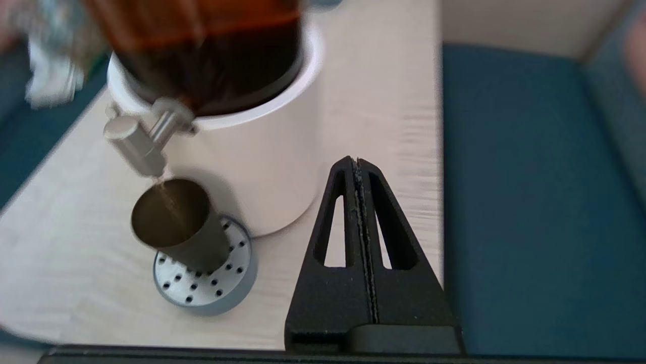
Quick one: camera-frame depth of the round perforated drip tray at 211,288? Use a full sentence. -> The distance from the camera to the round perforated drip tray at 211,288 is 38.2 cm.
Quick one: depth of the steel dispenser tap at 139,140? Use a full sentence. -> The distance from the camera to the steel dispenser tap at 139,140 is 23.6 cm.
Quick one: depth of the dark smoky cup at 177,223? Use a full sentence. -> The distance from the camera to the dark smoky cup at 177,223 is 35.0 cm.
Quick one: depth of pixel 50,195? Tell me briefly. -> The distance from the camera to pixel 50,195 is 50.7 cm.
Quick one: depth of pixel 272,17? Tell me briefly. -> The distance from the camera to pixel 272,17 is 24.6 cm.
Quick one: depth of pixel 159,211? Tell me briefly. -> The distance from the camera to pixel 159,211 is 33.8 cm.
